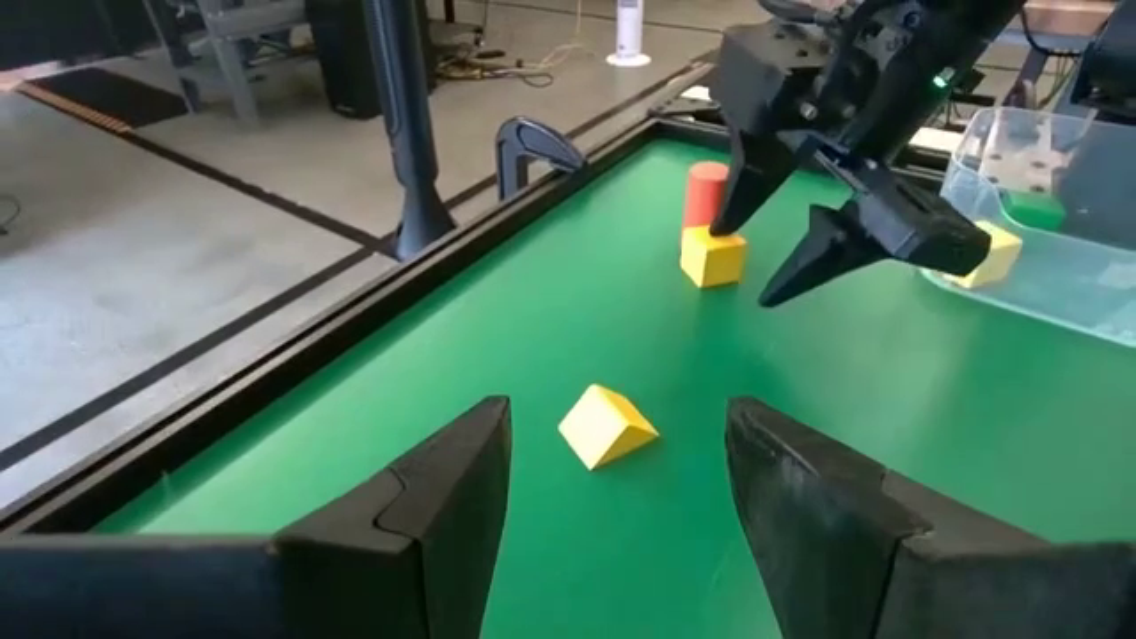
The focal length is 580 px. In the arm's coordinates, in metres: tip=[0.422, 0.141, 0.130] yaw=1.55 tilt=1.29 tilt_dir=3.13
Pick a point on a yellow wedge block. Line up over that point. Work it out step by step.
Yellow wedge block: pixel (604, 426)
Going straight down, the gripper lands: below the image
Gap right in the image ≈ 0.002 m
Gap up in the image ≈ 0.111 m
Image right, in the arm's axes = (cos(yaw), sin(yaw)) = (cos(1.55), sin(1.55)) = (0.021, 1.000)
Image up, in the arm's axes = (-sin(yaw), cos(yaw)) = (-1.000, 0.021)
Move = gap right * image right + gap up * image up = 0.002 * (0.021, 1.000) + 0.111 * (-1.000, 0.021) = (-0.111, 0.004) m
Goal = tip + move = (0.422, 0.141) + (-0.111, 0.004) = (0.311, 0.145) m
Length of the move = sqrt((-0.111)^2 + 0.004^2) = 0.111 m
Already lined up (within 0.02 m)? 0.111 >= 0.02, so no
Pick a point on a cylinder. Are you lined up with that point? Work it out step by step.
Cylinder: pixel (709, 183)
Going straight down, the gripper lands: below the image
Gap right in the image ≈ 0.076 m
Gap up in the image ≈ 0.276 m
Image right, in the arm's axes = (cos(yaw), sin(yaw)) = (cos(1.55), sin(1.55)) = (0.021, 1.000)
Image up, in the arm's axes = (-sin(yaw), cos(yaw)) = (-1.000, 0.021)
Move = gap right * image right + gap up * image up = 0.076 * (0.021, 1.000) + 0.276 * (-1.000, 0.021) = (-0.274, 0.082) m
Goal = tip + move = (0.422, 0.141) + (-0.274, 0.082) = (0.148, 0.223) m
Length of the move = sqrt((-0.274)^2 + 0.082^2) = 0.286 m
Lined up (within 0.02 m)? 0.286 >= 0.02, so no
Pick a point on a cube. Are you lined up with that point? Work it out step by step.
Cube: pixel (710, 260)
Going straight down, the gripper lands: below the image
Gap right in the image ≈ 0.076 m
Gap up in the image ≈ 0.244 m
Image right, in the arm's axes = (cos(yaw), sin(yaw)) = (cos(1.55), sin(1.55)) = (0.021, 1.000)
Image up, in the arm's axes = (-sin(yaw), cos(yaw)) = (-1.000, 0.021)
Move = gap right * image right + gap up * image up = 0.076 * (0.021, 1.000) + 0.244 * (-1.000, 0.021) = (-0.242, 0.081) m
Goal = tip + move = (0.422, 0.141) + (-0.242, 0.081) = (0.180, 0.222) m
Length of the move = sqrt((-0.242)^2 + 0.081^2) = 0.255 m
Lined up (within 0.02 m)? 0.255 >= 0.02, so no
